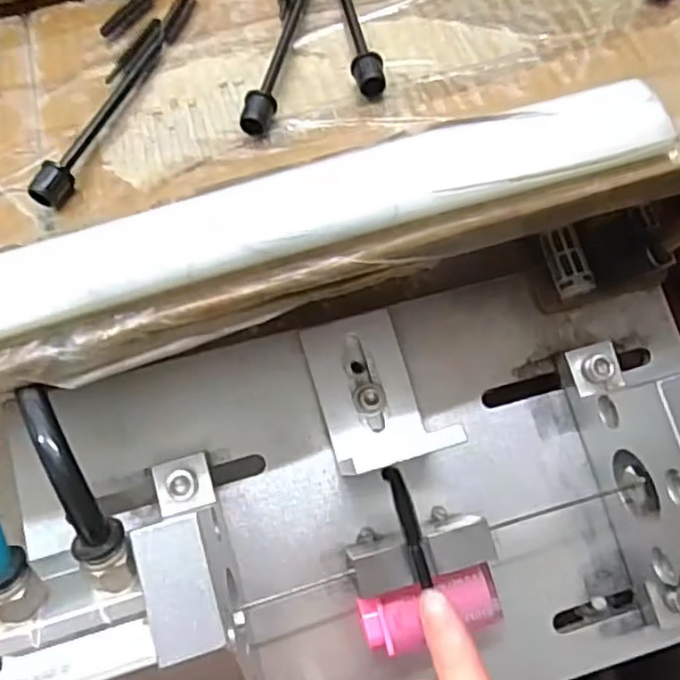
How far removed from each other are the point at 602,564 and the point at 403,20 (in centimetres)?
22.1

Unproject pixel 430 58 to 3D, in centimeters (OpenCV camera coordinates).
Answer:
(3.2, -9.9, 23.0)

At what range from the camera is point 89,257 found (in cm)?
18.9

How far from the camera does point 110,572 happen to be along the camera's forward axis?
19.1cm

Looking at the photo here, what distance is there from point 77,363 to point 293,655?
138 millimetres

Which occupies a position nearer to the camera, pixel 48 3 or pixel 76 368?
pixel 76 368

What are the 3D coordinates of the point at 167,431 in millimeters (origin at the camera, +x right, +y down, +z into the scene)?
(-68, 36, 263)

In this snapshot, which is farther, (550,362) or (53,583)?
(550,362)

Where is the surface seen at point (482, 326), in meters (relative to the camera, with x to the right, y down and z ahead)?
(0.060, -0.006, 0.280)

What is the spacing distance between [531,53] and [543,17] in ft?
0.068

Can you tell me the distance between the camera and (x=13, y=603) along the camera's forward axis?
0.616ft

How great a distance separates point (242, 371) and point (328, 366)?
0.034m

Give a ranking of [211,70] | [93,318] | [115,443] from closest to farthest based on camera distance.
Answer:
1. [93,318]
2. [211,70]
3. [115,443]

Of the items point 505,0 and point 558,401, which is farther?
point 558,401

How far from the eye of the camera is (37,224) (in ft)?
0.698

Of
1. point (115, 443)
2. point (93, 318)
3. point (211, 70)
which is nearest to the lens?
point (93, 318)

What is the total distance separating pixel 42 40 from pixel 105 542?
0.607ft

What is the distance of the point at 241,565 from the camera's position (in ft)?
0.838

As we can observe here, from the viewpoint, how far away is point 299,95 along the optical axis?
22.8 cm

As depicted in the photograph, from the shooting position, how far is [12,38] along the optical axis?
0.815ft

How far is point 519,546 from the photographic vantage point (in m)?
0.265

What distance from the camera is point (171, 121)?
0.228 m

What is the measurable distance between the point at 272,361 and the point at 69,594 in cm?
10.9
